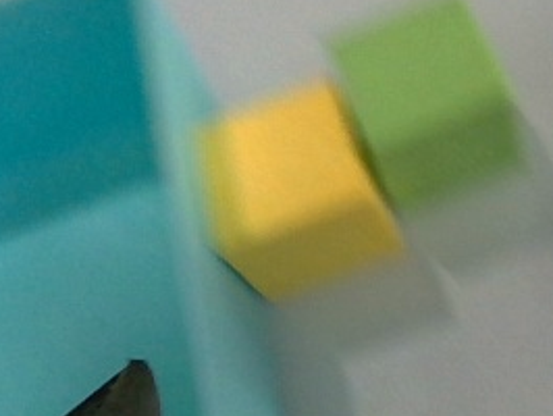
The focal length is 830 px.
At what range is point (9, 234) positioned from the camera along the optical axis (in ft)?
1.318

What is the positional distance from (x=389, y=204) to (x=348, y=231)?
0.031 m

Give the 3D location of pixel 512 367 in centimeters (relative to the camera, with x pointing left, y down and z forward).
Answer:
(-8.9, 6.0, 30.4)

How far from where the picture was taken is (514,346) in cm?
30.7

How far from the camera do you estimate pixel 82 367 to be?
360 millimetres

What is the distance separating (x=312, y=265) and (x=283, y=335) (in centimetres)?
3.5

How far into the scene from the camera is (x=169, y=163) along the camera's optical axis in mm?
277

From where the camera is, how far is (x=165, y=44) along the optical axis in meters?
0.316

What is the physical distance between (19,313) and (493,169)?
0.711 ft

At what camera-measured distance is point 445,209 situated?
0.337m

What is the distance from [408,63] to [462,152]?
0.132 ft

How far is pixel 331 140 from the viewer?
11.76 inches

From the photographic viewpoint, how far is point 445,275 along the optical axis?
326mm

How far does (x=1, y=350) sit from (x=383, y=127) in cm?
20.1

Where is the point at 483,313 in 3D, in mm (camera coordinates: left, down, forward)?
(-81, 41, 315)

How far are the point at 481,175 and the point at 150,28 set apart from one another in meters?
0.139

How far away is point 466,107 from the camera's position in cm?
28.5

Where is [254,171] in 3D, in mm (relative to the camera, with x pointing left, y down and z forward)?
(7, -13, 304)
